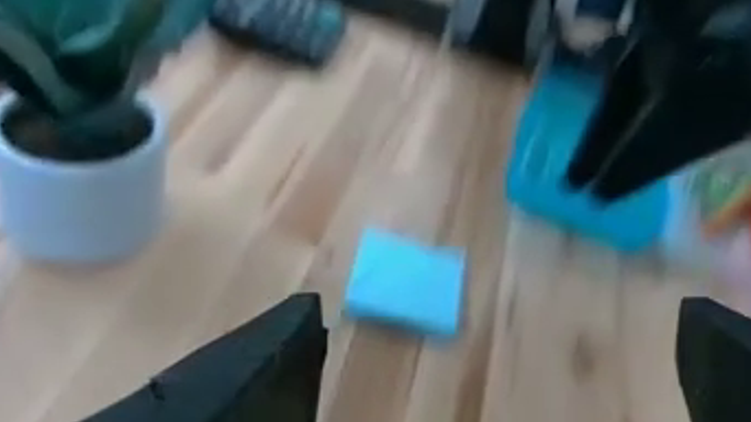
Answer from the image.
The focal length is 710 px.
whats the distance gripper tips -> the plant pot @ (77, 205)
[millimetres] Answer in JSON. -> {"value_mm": 377}
